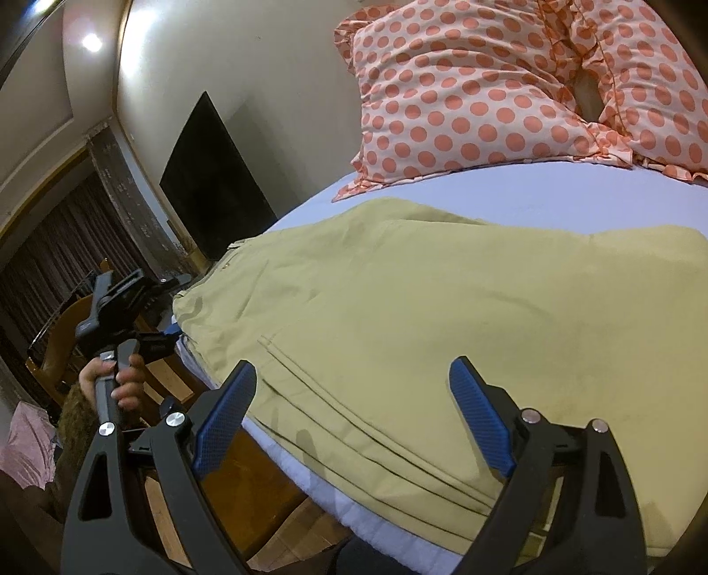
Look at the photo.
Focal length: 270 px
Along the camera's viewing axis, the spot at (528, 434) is 6.0 cm out.
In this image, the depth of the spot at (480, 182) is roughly 31.3 cm.
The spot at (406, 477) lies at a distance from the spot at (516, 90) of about 48.3 cm.
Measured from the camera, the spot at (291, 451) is 13.6 cm away.
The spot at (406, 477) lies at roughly 9.8 cm from the camera.
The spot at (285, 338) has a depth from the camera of 20.8 cm.
